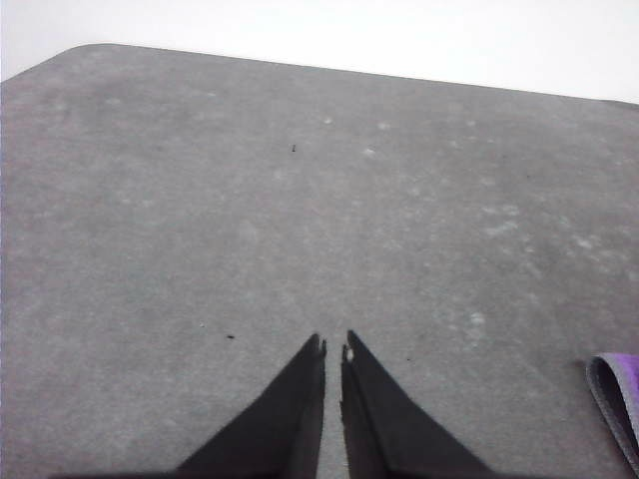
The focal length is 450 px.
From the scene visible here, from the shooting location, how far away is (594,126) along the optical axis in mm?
605

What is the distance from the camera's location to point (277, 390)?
9.2cm

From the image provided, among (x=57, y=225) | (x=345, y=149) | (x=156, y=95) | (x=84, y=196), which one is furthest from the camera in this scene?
(x=156, y=95)

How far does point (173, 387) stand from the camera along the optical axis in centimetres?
23.0

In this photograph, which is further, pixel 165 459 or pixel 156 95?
pixel 156 95

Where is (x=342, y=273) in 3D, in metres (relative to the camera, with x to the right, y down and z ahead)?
(0.007, 0.024, 0.314)

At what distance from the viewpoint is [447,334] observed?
0.913 ft

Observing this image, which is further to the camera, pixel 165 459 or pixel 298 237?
pixel 298 237

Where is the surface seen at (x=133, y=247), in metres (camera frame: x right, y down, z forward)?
(-0.137, 0.006, 0.313)

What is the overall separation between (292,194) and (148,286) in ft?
0.493

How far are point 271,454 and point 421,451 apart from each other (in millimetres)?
24

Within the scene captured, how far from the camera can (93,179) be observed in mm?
378

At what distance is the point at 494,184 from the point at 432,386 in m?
0.261

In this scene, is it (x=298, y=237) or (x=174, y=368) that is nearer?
(x=174, y=368)

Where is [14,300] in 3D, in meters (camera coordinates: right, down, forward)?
(-0.184, 0.036, 0.264)

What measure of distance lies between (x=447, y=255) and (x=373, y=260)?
59 mm

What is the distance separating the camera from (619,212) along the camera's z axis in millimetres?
423

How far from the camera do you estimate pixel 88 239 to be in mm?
315

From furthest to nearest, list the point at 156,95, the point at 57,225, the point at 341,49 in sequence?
the point at 341,49, the point at 156,95, the point at 57,225

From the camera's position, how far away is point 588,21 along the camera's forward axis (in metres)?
0.634

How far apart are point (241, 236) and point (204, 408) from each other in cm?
14.3

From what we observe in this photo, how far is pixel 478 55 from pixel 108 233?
575mm

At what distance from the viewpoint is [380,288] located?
1.003 feet
